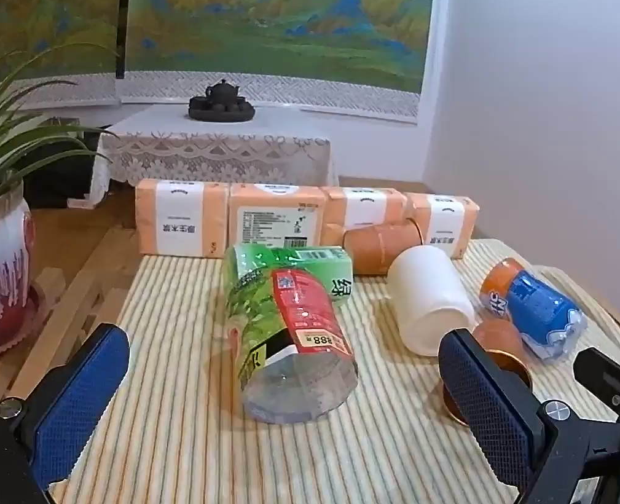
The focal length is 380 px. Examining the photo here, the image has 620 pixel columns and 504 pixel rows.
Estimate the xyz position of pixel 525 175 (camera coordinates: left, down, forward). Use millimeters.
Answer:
(-812, -265, 1230)

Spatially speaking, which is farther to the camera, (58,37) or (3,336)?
(58,37)

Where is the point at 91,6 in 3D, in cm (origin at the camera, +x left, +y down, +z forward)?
(102.4, -113.8, 127.8)

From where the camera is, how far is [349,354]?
24.5 centimetres

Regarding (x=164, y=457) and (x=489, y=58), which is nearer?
(x=164, y=457)

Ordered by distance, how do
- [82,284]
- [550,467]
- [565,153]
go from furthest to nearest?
[565,153] > [82,284] > [550,467]

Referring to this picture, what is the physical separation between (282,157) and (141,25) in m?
1.071

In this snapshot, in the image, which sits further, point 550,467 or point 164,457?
point 164,457

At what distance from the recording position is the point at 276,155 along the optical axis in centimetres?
110.7

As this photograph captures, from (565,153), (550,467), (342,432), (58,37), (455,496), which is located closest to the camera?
(550,467)

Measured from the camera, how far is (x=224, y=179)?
112.1 cm

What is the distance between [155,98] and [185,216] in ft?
4.816

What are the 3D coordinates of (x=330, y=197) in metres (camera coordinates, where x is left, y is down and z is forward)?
(-0.026, -0.066, 0.458)

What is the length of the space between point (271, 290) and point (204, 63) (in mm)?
1642

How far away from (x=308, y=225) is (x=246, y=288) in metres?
0.196

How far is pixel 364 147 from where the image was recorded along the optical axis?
6.212 feet

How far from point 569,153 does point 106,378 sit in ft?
4.380

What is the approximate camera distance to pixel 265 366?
22.4cm

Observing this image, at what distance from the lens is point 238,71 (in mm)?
1611

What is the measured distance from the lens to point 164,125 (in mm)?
1130

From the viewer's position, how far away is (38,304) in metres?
0.334

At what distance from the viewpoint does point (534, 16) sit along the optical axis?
1.028 meters

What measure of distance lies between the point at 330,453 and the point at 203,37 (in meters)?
1.762
